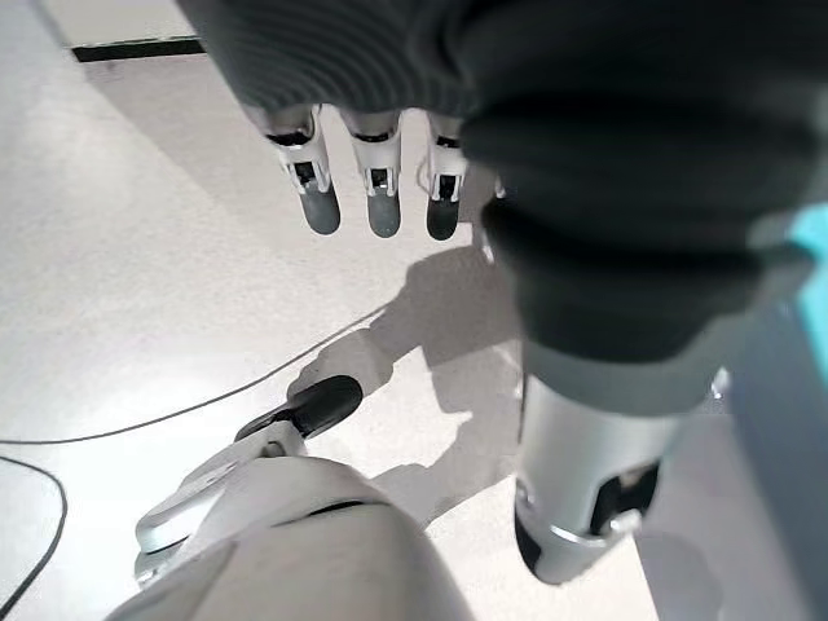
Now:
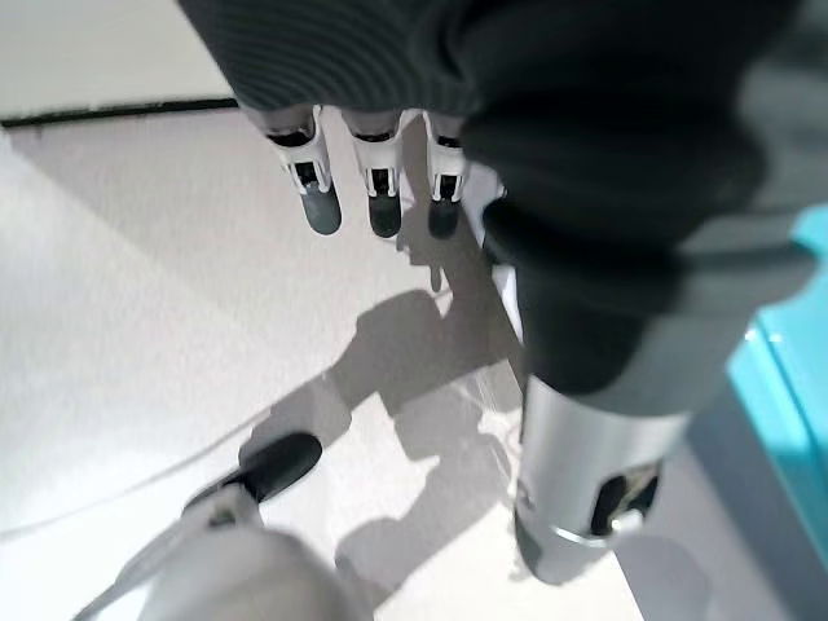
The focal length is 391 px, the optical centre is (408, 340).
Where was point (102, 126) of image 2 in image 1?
[170, 59]
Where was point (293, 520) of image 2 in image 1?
[332, 457]
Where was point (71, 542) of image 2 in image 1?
[138, 454]
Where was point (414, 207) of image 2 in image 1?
hidden
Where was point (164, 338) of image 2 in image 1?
[223, 277]
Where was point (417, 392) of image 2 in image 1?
[457, 351]
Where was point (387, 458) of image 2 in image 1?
[423, 411]
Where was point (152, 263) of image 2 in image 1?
[213, 202]
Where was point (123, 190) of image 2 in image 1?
[188, 127]
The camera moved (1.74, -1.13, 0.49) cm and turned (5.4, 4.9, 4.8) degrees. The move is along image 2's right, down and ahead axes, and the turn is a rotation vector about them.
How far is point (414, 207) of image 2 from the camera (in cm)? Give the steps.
In image 1: hidden, so can't triangulate
Estimated depth ≈ 75.2 cm
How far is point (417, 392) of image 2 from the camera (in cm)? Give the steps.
In image 1: (457, 351)
Lens distortion: small
With the camera's turn undone = (457, 351) rotated by (-5.4, -4.9, -4.8) degrees = (426, 385)
Disparity in x = 426 − 417 = 9 px, too small to triangulate
Estimated depth ≈ 69.1 cm
